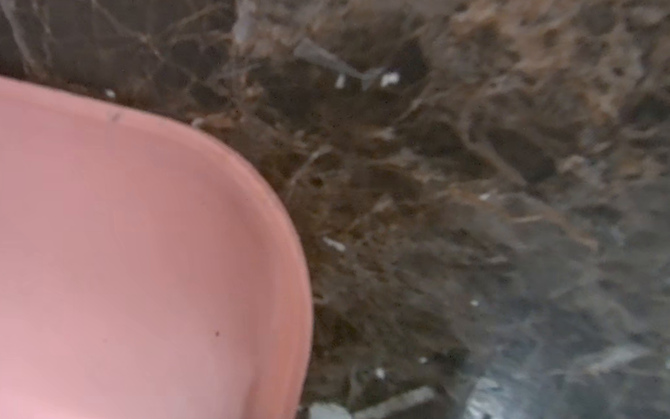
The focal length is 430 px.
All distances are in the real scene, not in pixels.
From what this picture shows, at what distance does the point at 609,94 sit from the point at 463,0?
29 mm

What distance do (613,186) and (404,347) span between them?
4.7 centimetres

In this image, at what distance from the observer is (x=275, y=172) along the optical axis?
0.290 feet

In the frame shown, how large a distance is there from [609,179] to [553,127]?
0.013 m

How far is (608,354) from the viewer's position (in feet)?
0.301

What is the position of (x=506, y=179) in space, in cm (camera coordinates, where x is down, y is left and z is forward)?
(-0.5, -3.1, 8.6)

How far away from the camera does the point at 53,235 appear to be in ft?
0.298

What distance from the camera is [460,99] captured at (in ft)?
0.274

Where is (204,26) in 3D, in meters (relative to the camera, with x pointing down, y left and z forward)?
(-0.034, 0.026, 0.083)

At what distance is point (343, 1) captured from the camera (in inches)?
3.17

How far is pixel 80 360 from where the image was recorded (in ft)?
0.315

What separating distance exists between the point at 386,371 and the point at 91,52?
90 mm

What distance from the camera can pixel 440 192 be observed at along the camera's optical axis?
0.087 m

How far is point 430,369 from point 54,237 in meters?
0.087

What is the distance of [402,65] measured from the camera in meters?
0.083

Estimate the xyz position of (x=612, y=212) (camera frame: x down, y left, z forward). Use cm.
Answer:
(0.0, -4.8, 8.6)

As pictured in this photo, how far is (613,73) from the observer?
0.081 m

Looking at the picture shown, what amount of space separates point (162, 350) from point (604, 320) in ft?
0.295
